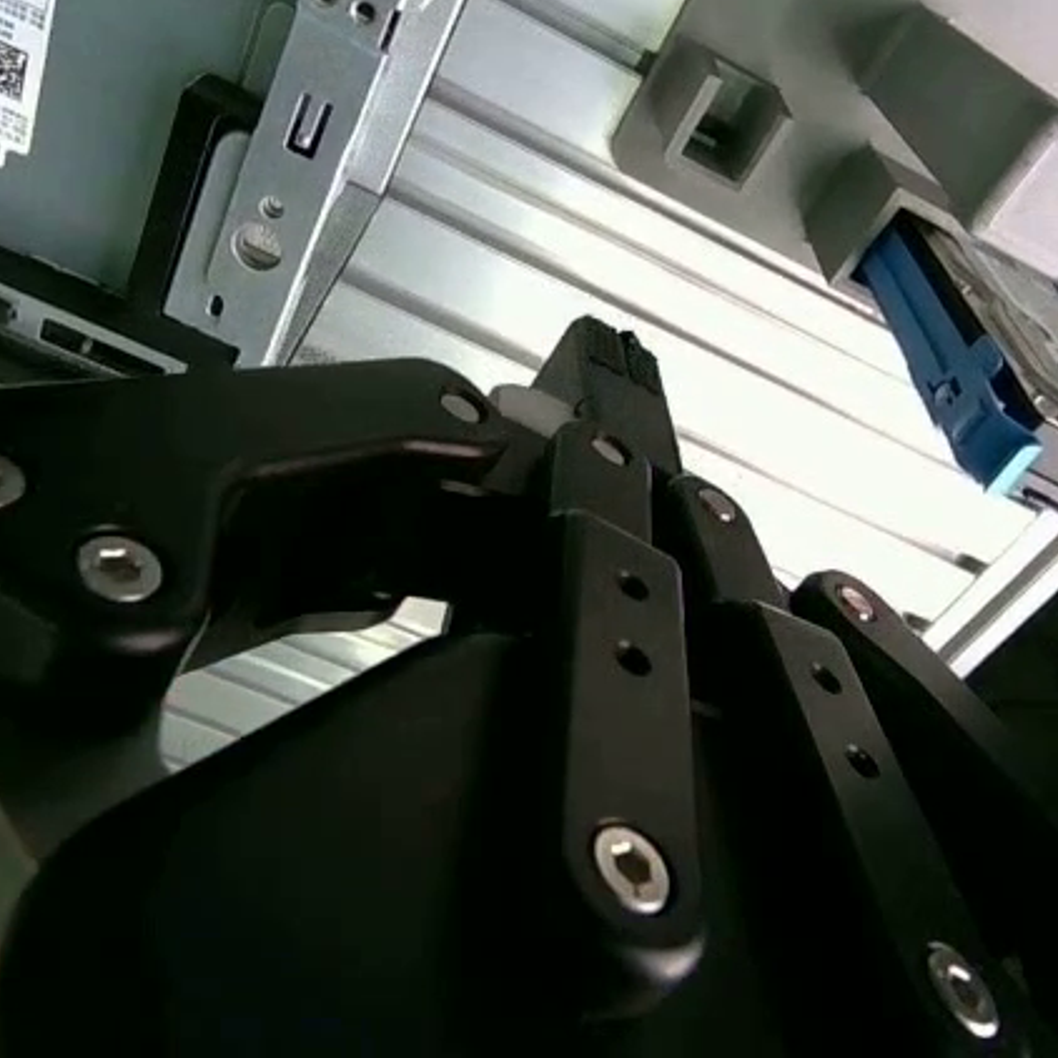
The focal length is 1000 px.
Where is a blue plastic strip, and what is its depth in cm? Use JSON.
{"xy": [951, 369], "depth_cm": 25.1}
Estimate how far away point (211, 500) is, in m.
0.08
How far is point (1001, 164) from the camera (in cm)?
20.5
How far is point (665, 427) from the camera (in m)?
0.14
